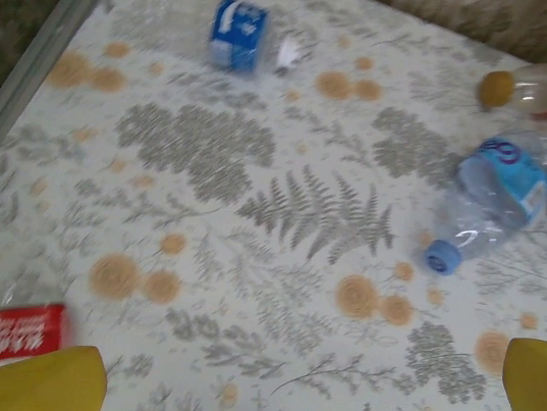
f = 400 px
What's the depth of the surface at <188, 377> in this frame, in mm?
323
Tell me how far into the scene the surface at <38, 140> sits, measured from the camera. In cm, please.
38.0
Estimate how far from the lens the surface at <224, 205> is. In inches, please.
15.0
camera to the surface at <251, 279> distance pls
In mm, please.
359
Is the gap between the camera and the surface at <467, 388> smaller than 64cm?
yes
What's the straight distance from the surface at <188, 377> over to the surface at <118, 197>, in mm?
172
